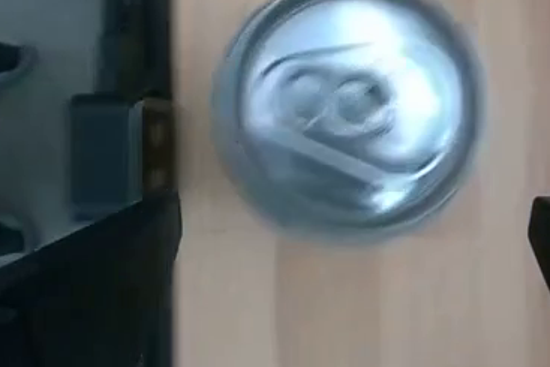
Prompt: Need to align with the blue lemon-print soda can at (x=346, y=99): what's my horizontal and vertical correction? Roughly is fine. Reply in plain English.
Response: Move 0 in left and 1 in up to align with the blue lemon-print soda can at (x=346, y=99).

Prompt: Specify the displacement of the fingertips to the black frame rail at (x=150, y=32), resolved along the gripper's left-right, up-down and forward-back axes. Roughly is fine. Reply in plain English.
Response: 3 in left, 1 in up and 5 in forward to reach the black frame rail at (x=150, y=32).

